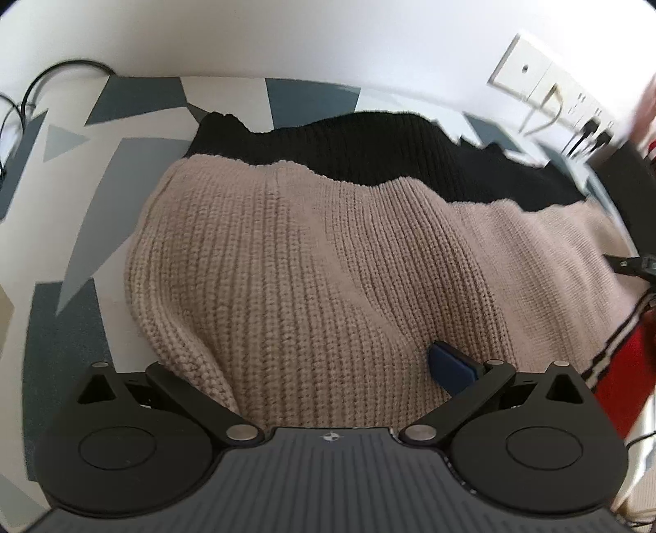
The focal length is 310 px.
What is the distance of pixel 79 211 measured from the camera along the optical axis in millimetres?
159

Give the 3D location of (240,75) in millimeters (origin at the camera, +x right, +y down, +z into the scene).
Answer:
(-107, -224, 288)

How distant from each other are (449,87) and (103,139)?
0.426m

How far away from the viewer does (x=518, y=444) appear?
0.051m

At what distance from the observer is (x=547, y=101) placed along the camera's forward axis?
0.392 metres

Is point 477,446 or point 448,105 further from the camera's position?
point 448,105

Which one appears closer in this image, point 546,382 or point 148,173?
point 546,382

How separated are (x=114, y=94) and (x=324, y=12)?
23.3 centimetres

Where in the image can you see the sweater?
(312, 262)

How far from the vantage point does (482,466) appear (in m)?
0.047

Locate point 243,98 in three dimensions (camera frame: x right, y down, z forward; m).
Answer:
(-0.089, -0.171, 0.261)

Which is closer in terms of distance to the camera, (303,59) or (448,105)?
(303,59)

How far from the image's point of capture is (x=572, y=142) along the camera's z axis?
0.495 meters

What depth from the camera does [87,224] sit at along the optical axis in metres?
0.158

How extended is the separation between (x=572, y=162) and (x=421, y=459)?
0.787 meters

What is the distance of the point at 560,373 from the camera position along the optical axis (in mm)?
75

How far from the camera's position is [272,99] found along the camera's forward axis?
27.3 centimetres

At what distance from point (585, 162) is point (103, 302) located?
34.40 inches
